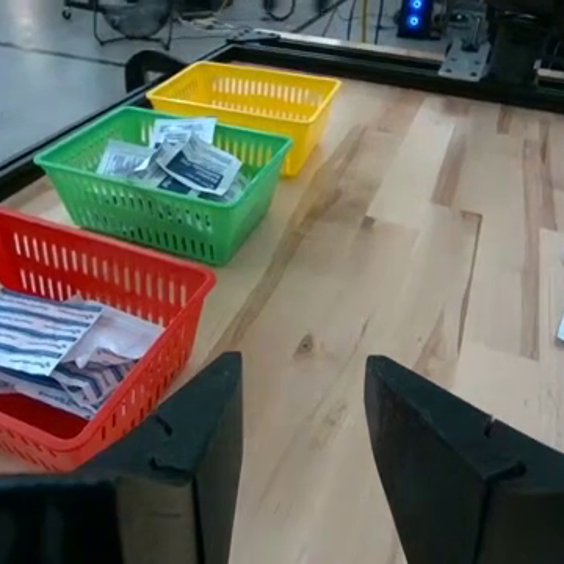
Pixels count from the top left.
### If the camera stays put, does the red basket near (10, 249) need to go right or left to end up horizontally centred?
Right.

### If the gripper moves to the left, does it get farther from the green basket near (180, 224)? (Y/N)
N.

